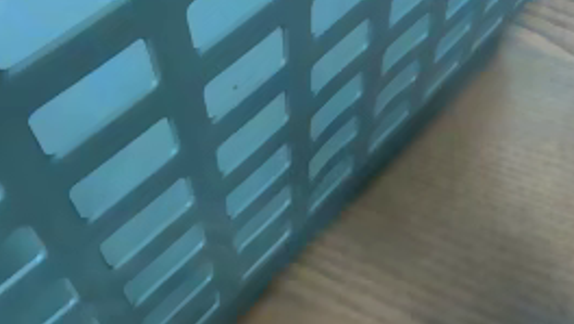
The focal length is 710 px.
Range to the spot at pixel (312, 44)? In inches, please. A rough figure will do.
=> 8 inches
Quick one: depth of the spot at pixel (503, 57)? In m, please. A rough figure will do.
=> 0.37 metres
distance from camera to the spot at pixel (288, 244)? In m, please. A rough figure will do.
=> 0.27 metres
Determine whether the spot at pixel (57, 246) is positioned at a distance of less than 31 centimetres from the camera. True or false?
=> true
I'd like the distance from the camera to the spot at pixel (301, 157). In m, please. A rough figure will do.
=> 0.23 metres
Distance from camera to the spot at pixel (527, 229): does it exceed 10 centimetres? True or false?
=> true
